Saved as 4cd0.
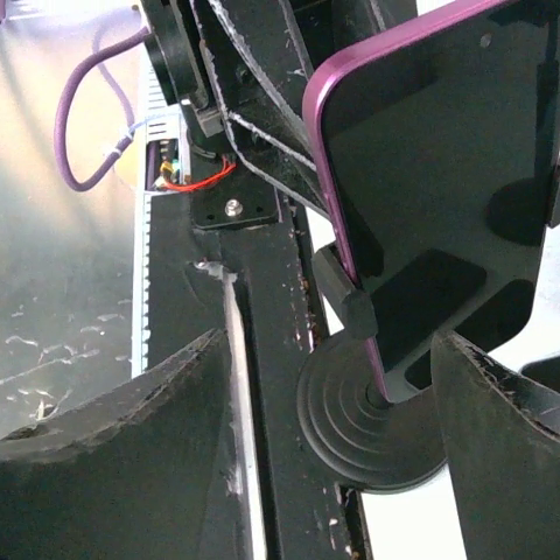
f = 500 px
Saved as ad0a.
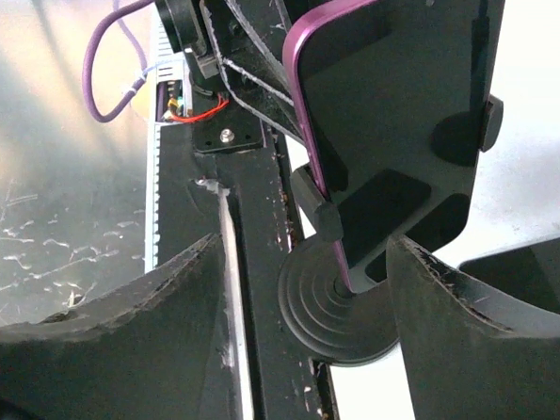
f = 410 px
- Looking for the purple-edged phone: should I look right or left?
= right
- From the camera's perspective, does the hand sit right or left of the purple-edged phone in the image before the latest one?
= left
